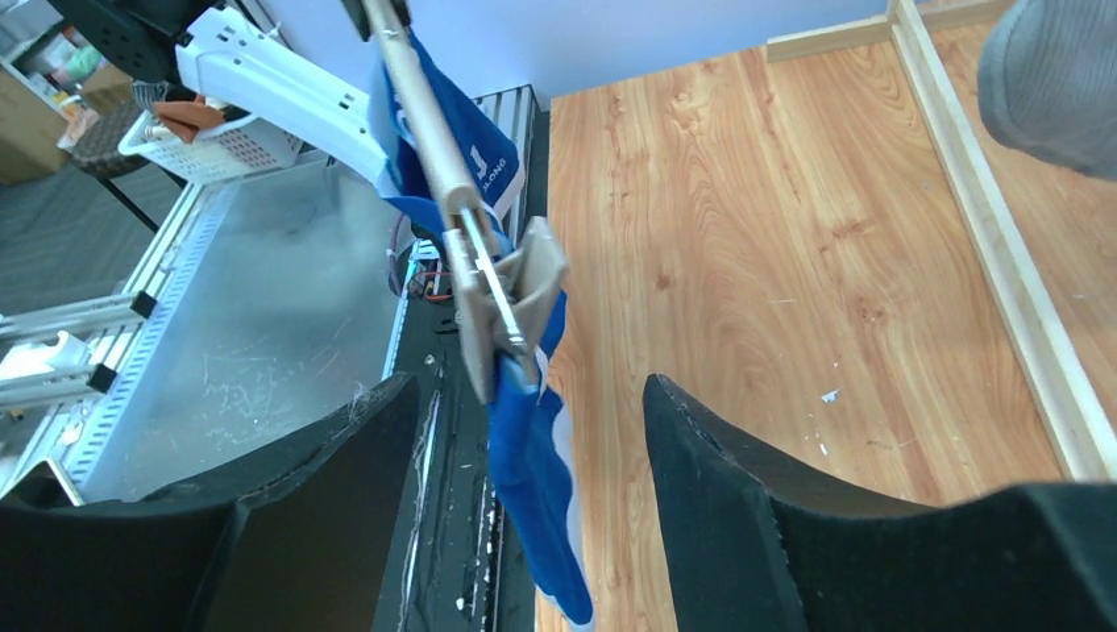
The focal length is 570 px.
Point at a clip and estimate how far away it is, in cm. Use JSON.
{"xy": [532, 269], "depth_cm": 14.4}
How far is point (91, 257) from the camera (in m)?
2.47
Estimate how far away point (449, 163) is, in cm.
15.4
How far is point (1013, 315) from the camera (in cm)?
39.4
